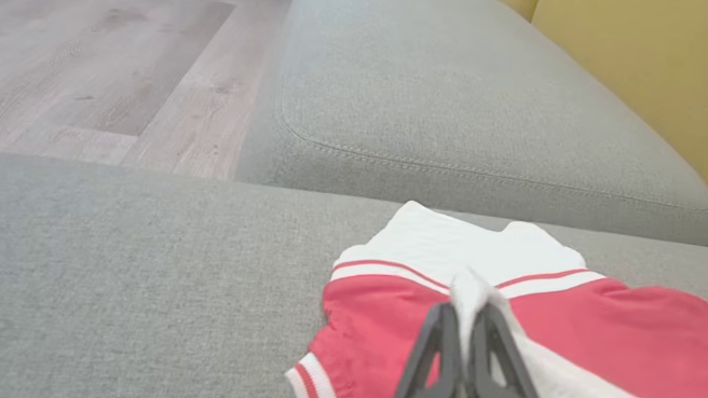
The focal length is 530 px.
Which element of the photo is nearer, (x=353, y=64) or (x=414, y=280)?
(x=414, y=280)

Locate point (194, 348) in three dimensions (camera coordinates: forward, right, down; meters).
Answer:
(0.219, -0.062, 0.060)

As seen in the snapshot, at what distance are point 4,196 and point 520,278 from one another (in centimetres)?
27.3

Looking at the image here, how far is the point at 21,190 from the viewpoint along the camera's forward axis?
321 millimetres

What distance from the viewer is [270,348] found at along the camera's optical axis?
8.72 inches

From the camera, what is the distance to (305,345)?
225mm

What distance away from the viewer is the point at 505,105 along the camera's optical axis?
0.617 m

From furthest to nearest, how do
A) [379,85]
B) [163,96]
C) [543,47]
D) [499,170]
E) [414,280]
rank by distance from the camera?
[163,96] → [543,47] → [379,85] → [499,170] → [414,280]

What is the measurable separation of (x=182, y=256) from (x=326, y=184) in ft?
0.818

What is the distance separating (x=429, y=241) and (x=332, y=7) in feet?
2.298

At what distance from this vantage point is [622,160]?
575 mm

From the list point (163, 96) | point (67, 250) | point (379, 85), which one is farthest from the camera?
point (163, 96)

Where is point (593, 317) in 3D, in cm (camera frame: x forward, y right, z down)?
(24.8, 12.1, 5.9)

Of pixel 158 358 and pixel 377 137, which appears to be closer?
pixel 158 358

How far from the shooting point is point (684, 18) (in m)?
0.794

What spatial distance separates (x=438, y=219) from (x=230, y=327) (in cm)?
16.0

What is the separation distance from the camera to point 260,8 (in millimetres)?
2331

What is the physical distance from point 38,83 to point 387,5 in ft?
2.763

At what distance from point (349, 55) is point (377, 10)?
0.262m

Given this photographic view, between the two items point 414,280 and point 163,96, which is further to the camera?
point 163,96

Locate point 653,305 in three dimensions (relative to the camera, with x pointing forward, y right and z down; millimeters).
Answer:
(251, 157, 55)

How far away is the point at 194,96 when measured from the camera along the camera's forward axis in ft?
4.696

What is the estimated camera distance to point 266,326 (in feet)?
0.764
